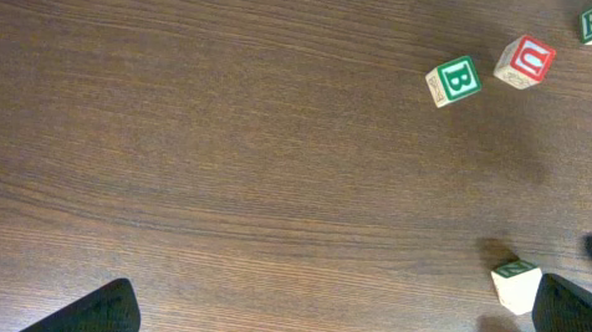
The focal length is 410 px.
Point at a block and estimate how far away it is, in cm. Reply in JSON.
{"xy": [453, 80], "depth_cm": 31.9}
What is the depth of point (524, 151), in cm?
35.1
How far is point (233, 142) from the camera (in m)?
0.336
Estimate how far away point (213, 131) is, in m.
0.336
